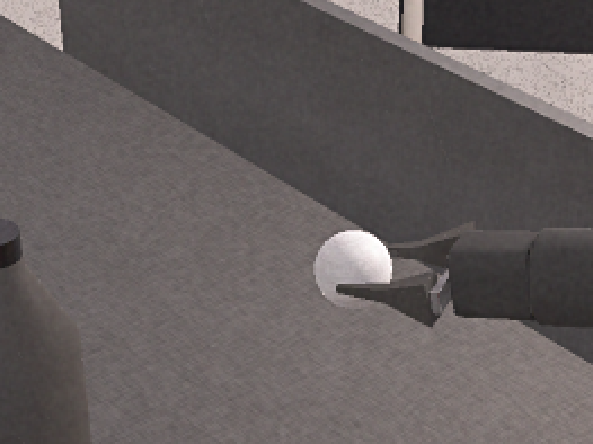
the ball at (350, 267) vs pixel (219, 131) nearer camera: the ball at (350, 267)
pixel (440, 145)–the ball at (350, 267) distance: 0.5 metres
distance from camera to pixel (319, 343): 1.4 metres
pixel (149, 10) distance from lens: 2.0 metres
greater camera distance (pixel (91, 242), pixel (136, 438)): pixel (91, 242)
pixel (267, 136) distance from viewpoint: 1.9 metres
depth of pixel (440, 145): 1.6 metres
